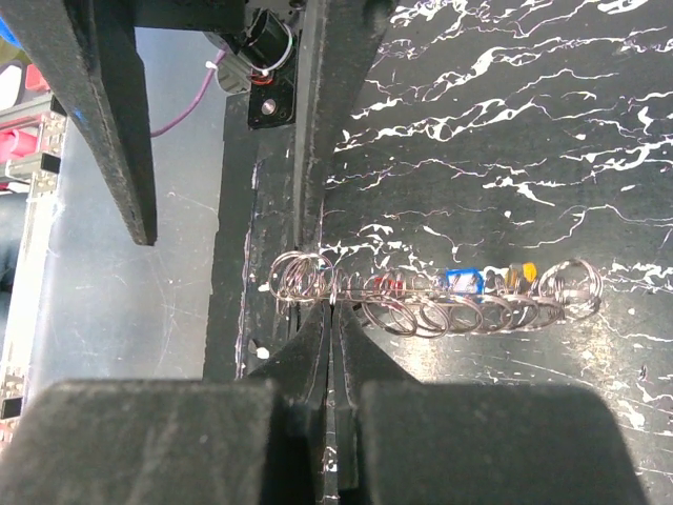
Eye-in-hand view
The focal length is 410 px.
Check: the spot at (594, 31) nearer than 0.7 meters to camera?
yes
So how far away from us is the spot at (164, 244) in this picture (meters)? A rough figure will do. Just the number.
0.58
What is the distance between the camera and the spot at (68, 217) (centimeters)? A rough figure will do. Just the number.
69
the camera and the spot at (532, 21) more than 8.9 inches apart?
yes
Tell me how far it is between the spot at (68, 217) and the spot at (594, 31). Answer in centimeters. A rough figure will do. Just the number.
77
